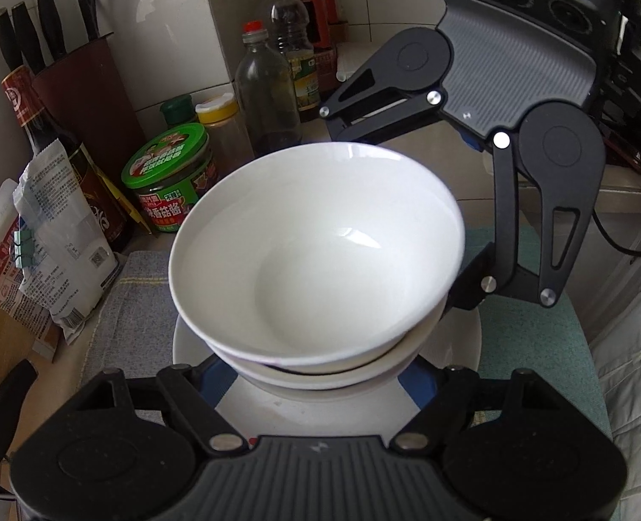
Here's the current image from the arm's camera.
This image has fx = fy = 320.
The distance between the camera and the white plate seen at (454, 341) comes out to 15.9cm.
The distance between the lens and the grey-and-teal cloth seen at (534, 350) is 17.2cm.
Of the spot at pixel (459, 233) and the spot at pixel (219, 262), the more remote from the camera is the spot at pixel (219, 262).
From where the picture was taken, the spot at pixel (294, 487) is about 4.4cm away.
